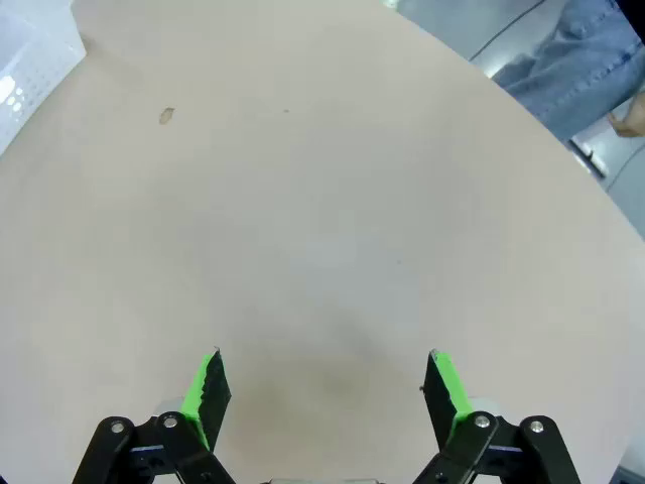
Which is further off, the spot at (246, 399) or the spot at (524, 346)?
The spot at (524, 346)

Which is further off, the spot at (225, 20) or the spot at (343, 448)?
The spot at (225, 20)

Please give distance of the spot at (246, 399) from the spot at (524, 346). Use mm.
227 millimetres

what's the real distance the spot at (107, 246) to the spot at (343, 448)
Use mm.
226 millimetres

